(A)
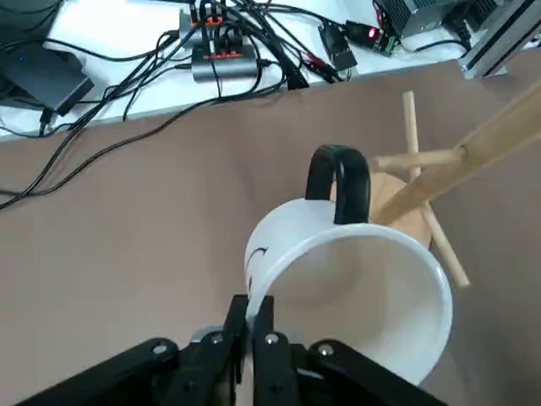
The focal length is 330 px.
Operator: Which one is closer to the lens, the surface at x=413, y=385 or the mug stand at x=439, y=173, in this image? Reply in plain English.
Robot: The surface at x=413, y=385 is closer.
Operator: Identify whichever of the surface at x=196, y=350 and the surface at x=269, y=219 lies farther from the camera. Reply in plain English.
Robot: The surface at x=269, y=219 is further away.
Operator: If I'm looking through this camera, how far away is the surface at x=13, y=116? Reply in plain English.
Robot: Depth: 18in.
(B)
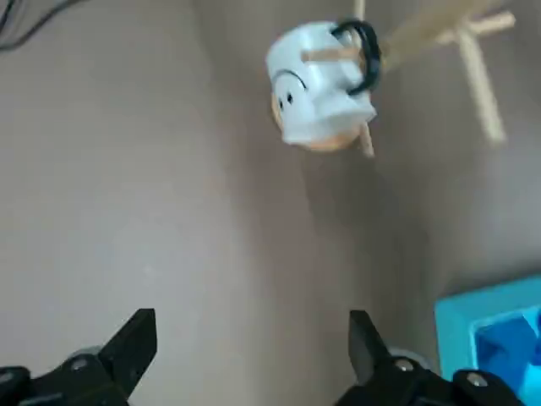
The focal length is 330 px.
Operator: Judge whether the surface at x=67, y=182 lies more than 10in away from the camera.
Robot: yes
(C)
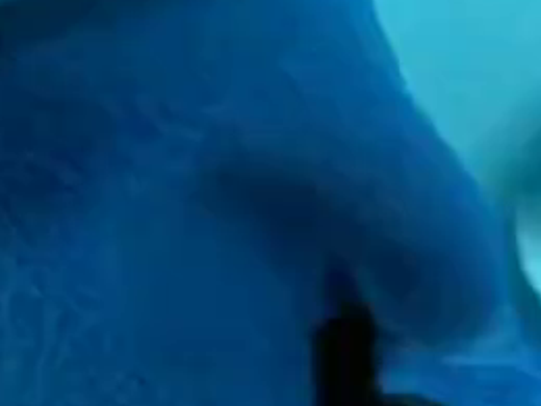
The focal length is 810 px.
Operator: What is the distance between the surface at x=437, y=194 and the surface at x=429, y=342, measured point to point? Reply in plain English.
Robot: Roughly 1in in a straight line.
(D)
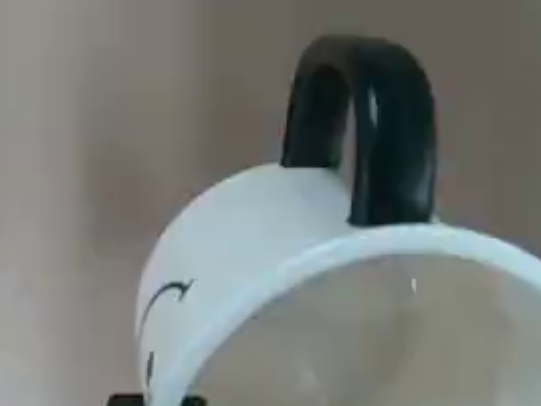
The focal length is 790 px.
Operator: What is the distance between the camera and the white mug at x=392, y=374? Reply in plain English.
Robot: Somewhere near 8in.
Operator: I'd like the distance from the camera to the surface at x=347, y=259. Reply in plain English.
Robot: Looks like 5in.
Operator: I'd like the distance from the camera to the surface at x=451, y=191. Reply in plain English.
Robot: That's 12in.
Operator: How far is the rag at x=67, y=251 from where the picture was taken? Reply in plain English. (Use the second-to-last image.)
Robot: 4in from the camera.
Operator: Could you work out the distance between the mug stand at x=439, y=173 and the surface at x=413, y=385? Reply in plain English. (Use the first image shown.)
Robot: They're about 8in apart.
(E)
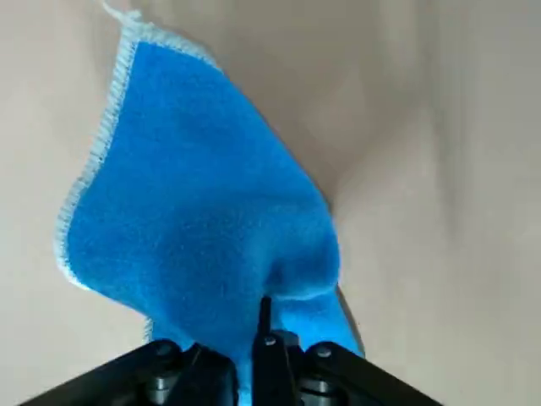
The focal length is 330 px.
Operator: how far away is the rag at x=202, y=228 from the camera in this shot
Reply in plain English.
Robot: The rag at x=202, y=228 sits about 6in away.
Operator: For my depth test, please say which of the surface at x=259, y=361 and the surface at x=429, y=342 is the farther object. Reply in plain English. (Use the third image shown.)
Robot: That's the surface at x=429, y=342.
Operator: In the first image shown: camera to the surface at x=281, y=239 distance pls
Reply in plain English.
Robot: 6in.
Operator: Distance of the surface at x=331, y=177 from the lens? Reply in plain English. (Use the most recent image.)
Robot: 6in from the camera.
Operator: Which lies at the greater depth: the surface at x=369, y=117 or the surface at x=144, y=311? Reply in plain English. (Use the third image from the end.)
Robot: The surface at x=369, y=117 is deeper.
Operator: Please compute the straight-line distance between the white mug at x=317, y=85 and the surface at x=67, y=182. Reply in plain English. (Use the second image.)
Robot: Roughly 15in in a straight line.
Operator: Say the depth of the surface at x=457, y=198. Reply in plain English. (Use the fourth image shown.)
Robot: 12in or so.
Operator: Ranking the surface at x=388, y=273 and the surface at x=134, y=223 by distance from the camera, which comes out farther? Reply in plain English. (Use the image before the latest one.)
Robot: It would be the surface at x=134, y=223.
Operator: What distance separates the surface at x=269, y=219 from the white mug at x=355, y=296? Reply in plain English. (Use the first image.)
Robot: Estimated: 3in.
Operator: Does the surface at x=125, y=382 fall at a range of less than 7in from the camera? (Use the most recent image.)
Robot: yes
